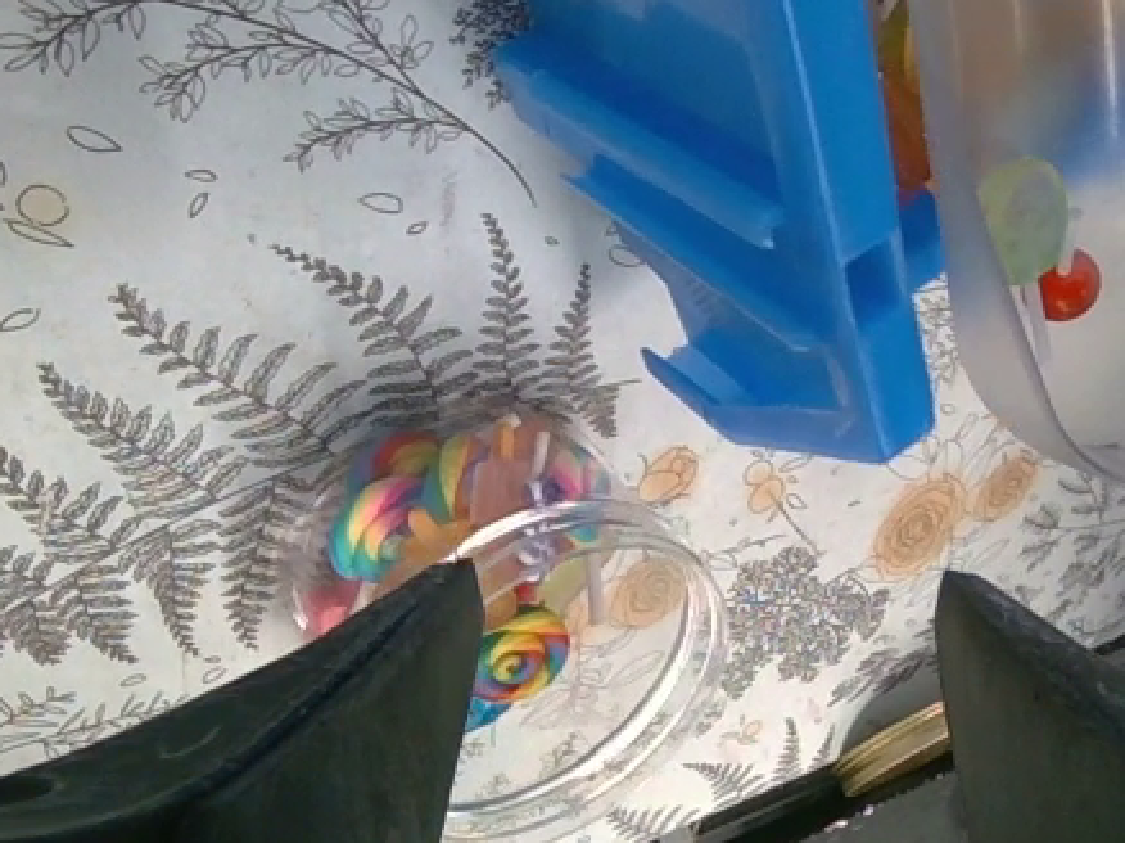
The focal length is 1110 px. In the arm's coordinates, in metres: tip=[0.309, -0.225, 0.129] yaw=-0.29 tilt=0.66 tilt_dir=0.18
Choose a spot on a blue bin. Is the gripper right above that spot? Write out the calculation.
Blue bin: at (687, 70)
Going straight down, the gripper lands at: (391, 285)
Offset right in the picture: about 0.025 m
Offset up in the picture: about 0.056 m
Picture right, in the arm's axes = (cos(yaw), sin(yaw)) = (cos(-0.29), sin(-0.29)) = (0.958, -0.286)
Picture up, in the arm's axes = (-sin(yaw), cos(yaw)) = (0.286, 0.958)
Move = offset right * picture right + offset up * picture up = 0.025 * (0.958, -0.286) + 0.056 * (0.286, 0.958) = (0.040, 0.046) m
New position = tip + move = (0.309, -0.225) + (0.040, 0.046) = (0.349, -0.179) m
Length of the move = sqrt(0.040^2 + 0.046^2) = 0.061 m
Lined up (within 0.02 m)? 0.061 >= 0.02, so no
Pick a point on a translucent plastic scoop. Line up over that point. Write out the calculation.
Translucent plastic scoop: at (1110, 224)
Going straight down, the gripper lands at: (391, 285)
Offset right in the picture: about 0.082 m
Offset up in the picture: about 0.032 m
Picture right, in the arm's axes = (cos(yaw), sin(yaw)) = (cos(-0.29), sin(-0.29)) = (0.958, -0.286)
Picture up, in the arm's axes = (-sin(yaw), cos(yaw)) = (0.286, 0.958)
Move = offset right * picture right + offset up * picture up = 0.082 * (0.958, -0.286) + 0.032 * (0.286, 0.958) = (0.088, 0.007) m
New position = tip + move = (0.309, -0.225) + (0.088, 0.007) = (0.397, -0.218) m
Length of the move = sqrt(0.088^2 + 0.007^2) = 0.088 m
Lined up before the move (within 0.02 m)? 0.088 >= 0.02, so no
